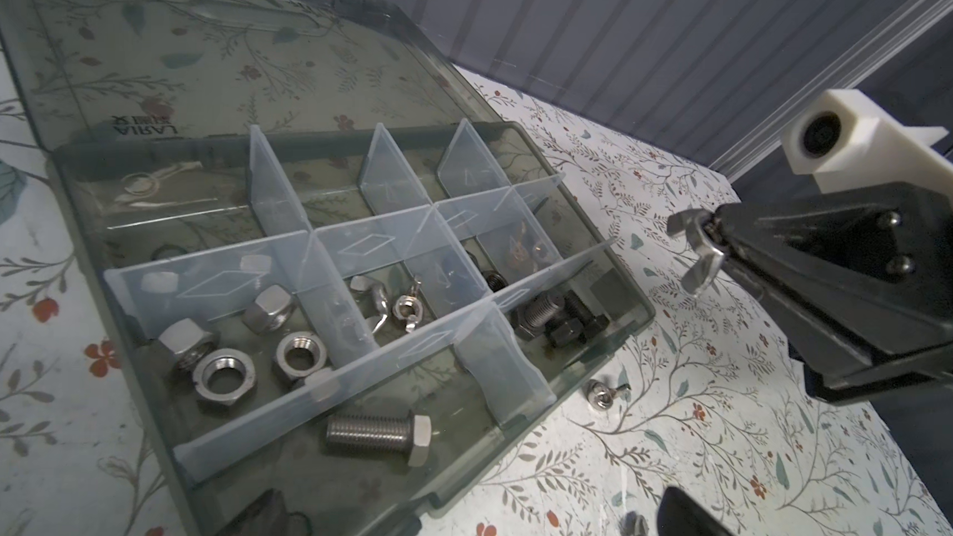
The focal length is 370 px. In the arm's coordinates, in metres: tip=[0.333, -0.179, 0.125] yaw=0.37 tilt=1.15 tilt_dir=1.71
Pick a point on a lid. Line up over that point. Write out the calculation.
Lid: at (198, 60)
Going straight down, the gripper lands at: (393, 533)
Gap right in the image ~ -0.162 m
Gap up in the image ~ 0.261 m
Image right, in the arm's axes = (cos(yaw), sin(yaw)) = (cos(0.37), sin(0.37)) = (0.932, 0.362)
Image up, in the arm's axes = (-sin(yaw), cos(yaw)) = (-0.362, 0.932)
Move = gap right * image right + gap up * image up = -0.162 * (0.932, 0.362) + 0.261 * (-0.362, 0.932) = (-0.245, 0.185) m
Target = tip + move = (0.333, -0.179) + (-0.245, 0.185) = (0.088, 0.006) m
Length of the move = sqrt((-0.245)**2 + 0.185**2) = 0.307 m
Lined up before the move (within 0.02 m)? 0.307 >= 0.02, so no
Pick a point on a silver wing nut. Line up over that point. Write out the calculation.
Silver wing nut: at (705, 254)
Going straight down, the gripper lands at: (393, 533)
Gap right in the image ~ 0.090 m
Gap up in the image ~ 0.086 m
Image right, in the arm's axes = (cos(yaw), sin(yaw)) = (cos(0.37), sin(0.37)) = (0.932, 0.362)
Image up, in the arm's axes = (-sin(yaw), cos(yaw)) = (-0.362, 0.932)
Move = gap right * image right + gap up * image up = 0.090 * (0.932, 0.362) + 0.086 * (-0.362, 0.932) = (0.053, 0.113) m
Target = tip + move = (0.333, -0.179) + (0.053, 0.113) = (0.386, -0.066) m
Length of the move = sqrt(0.053**2 + 0.113**2) = 0.125 m
Lined up before the move (within 0.02 m)? 0.125 >= 0.02, so no
